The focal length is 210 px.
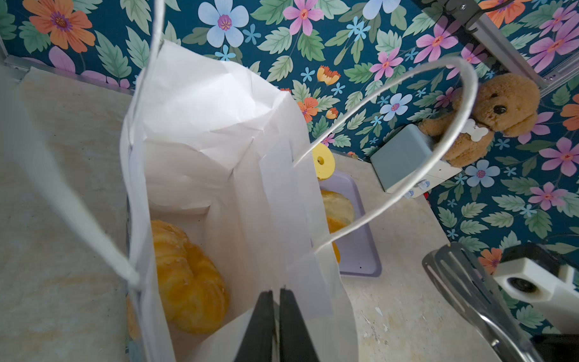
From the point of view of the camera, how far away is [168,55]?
0.13m

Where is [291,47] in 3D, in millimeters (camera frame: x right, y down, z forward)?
(2, -260, 442)

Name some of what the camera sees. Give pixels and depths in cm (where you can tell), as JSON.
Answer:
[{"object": "knobbly golden ring", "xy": [188, 279]}, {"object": "paper bag", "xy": [215, 121], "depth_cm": 17.8}]

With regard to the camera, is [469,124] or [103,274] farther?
[469,124]

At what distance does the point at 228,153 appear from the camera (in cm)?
21.8

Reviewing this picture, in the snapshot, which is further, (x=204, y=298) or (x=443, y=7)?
(x=443, y=7)

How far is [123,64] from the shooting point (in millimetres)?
402

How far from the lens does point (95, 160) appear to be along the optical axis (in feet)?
1.06

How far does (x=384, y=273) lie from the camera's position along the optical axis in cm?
51.3

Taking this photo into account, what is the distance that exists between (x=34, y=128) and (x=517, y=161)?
1.12 m

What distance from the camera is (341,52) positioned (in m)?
0.47

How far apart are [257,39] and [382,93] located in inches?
13.80

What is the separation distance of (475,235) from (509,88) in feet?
1.46

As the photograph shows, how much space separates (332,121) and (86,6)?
21.60 inches

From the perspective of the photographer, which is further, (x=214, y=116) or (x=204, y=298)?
(x=204, y=298)

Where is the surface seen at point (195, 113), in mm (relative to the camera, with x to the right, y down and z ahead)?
(-75, -50, 167)

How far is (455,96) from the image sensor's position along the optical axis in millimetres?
614

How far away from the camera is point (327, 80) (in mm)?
518
